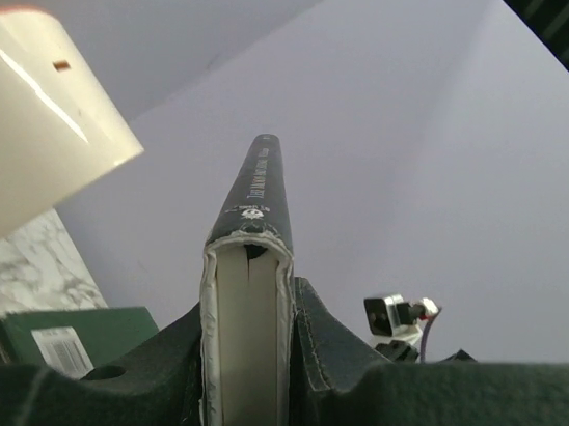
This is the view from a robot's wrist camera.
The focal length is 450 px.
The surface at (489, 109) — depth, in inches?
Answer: 32.4 inches from the camera.
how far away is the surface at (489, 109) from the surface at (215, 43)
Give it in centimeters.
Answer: My estimate is 51.4 centimeters.
